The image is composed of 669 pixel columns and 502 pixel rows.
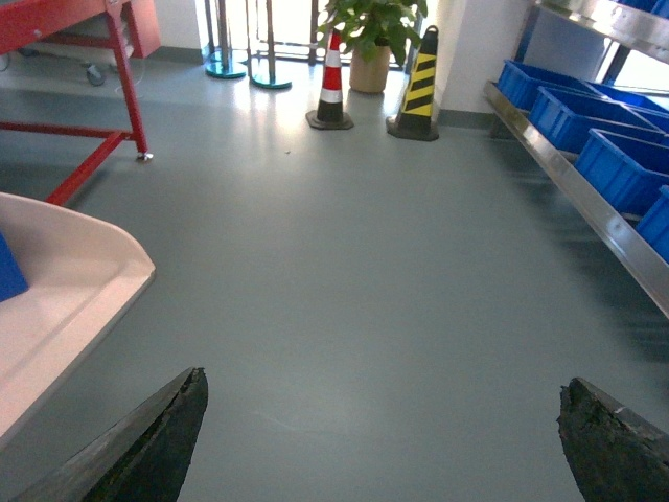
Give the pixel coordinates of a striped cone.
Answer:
(331, 85)

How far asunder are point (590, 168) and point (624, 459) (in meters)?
1.937

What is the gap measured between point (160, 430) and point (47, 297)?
0.797ft

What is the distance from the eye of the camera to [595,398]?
0.304 feet

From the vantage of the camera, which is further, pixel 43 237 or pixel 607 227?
pixel 607 227

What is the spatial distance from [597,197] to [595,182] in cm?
9.1

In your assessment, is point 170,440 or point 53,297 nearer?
point 170,440

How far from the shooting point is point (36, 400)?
0.213 m

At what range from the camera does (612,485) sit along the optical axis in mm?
79

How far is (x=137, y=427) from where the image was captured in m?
0.076

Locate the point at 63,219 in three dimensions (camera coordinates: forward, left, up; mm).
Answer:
(279, 189, 28)

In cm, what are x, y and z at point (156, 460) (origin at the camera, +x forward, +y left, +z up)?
(7.7, 3.5, -3.7)

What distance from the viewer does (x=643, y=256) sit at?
4.543 ft

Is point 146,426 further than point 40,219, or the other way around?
point 40,219

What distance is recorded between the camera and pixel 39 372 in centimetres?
22.3

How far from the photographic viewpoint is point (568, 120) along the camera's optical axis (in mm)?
1881

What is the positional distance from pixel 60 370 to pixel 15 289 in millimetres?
76

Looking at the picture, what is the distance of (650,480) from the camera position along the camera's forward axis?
70 millimetres
